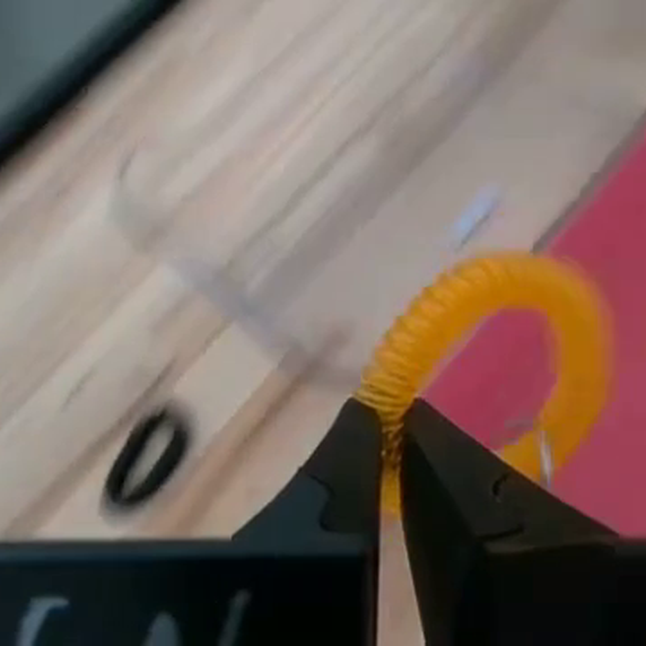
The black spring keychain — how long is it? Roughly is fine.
about 0.06 metres
